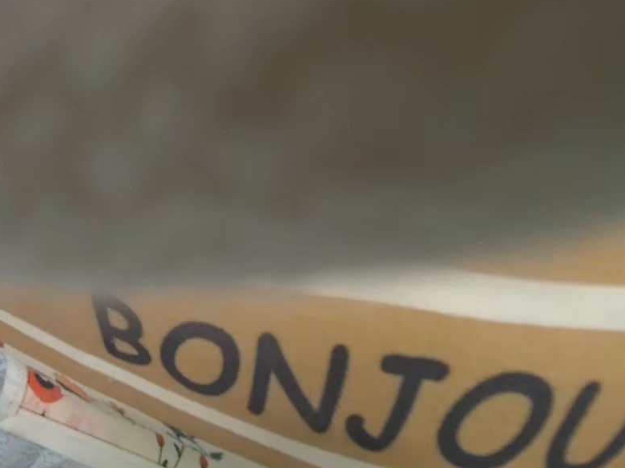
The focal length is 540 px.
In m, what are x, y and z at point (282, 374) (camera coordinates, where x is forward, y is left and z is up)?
(0.127, 0.008, -0.030)

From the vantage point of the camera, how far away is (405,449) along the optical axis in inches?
5.26

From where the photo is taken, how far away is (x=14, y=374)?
0.753ft

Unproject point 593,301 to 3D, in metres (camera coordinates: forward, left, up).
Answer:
(0.116, -0.048, -0.012)

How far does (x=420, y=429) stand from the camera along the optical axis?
0.427ft

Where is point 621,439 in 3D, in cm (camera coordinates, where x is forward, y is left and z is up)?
(12.8, -5.8, -3.9)

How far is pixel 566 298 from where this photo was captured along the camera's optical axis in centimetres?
11.6

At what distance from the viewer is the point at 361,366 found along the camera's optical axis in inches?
4.85

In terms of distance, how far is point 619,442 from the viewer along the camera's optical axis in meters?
0.129

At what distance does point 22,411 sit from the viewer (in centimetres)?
22.2

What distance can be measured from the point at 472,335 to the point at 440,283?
0.012 meters

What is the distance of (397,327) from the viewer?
11.9 cm

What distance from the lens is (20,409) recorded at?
0.222 meters
